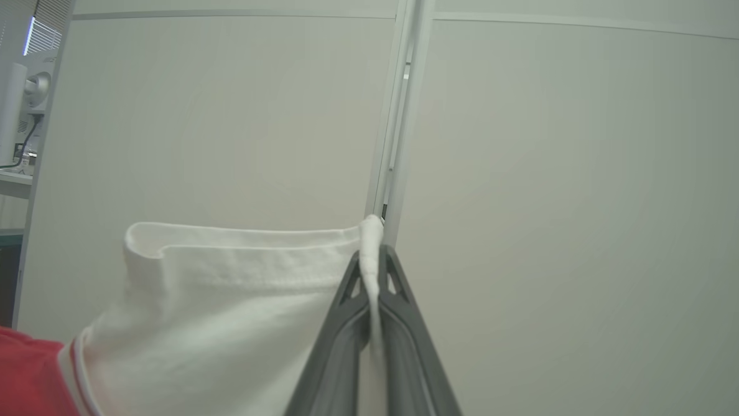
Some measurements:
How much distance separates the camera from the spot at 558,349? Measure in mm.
534 millimeters
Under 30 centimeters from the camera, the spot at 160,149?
nope
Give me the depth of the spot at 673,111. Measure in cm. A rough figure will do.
53 centimeters
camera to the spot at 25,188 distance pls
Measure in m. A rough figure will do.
0.90 meters
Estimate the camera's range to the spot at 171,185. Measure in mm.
728 millimeters
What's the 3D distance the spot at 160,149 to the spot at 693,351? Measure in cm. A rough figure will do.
116 centimeters
